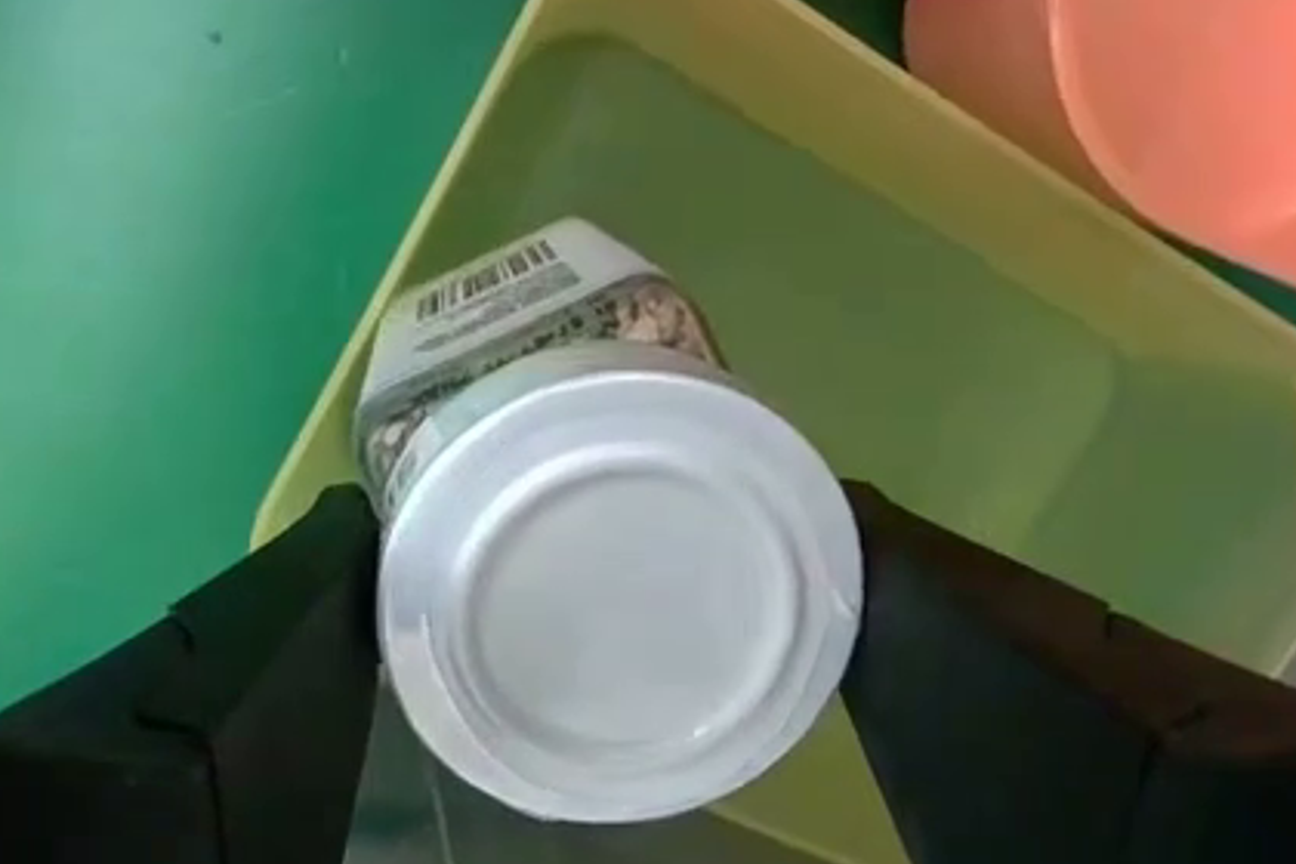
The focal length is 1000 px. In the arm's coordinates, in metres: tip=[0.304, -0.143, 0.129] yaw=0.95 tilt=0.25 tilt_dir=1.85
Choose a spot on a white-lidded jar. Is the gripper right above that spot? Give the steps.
White-lidded jar: at (615, 572)
Going straight down, the gripper lands at: (598, 538)
Error right in the image ~ -0.002 m
Error up in the image ~ 0.003 m
Image right, in the arm's axes = (cos(yaw), sin(yaw)) = (cos(0.95), sin(0.95)) = (0.582, 0.813)
Image up, in the arm's axes = (-sin(yaw), cos(yaw)) = (-0.813, 0.582)
Move = error right * image right + error up * image up = -0.002 * (0.582, 0.813) + 0.003 * (-0.813, 0.582) = (-0.004, 0.000) m
Goal = tip + move = (0.304, -0.143) + (-0.004, 0.000) = (0.300, -0.143) m
Length of the move = sqrt((-0.004)**2 + 0.000**2) = 0.004 m
Lined up (within 0.02 m)? 0.004 < 0.02, so yes
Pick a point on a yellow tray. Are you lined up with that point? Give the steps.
Yellow tray: at (961, 325)
Going straight down, the gripper lands at: (598, 538)
Error right in the image ~ 0.119 m
Error up in the image ~ 0.009 m
Image right, in the arm's axes = (cos(yaw), sin(yaw)) = (cos(0.95), sin(0.95)) = (0.582, 0.813)
Image up, in the arm's axes = (-sin(yaw), cos(yaw)) = (-0.813, 0.582)
Move = error right * image right + error up * image up = 0.119 * (0.582, 0.813) + 0.009 * (-0.813, 0.582) = (0.062, 0.102) m
Goal = tip + move = (0.304, -0.143) + (0.062, 0.102) = (0.366, -0.041) m
Length of the move = sqrt(0.062**2 + 0.102**2) = 0.119 m
Lined up (within 0.02 m)? 0.119 >= 0.02, so no
